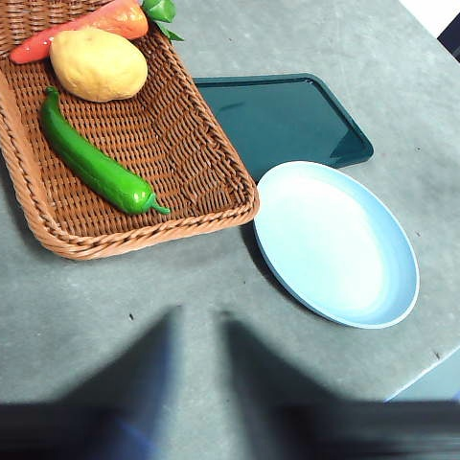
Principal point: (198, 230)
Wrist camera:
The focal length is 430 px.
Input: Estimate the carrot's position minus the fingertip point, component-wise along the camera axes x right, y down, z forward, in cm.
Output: (-8.5, -23.2, 29.1)
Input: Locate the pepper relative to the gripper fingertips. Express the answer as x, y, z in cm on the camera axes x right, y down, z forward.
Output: (-8.9, -8.1, 22.6)
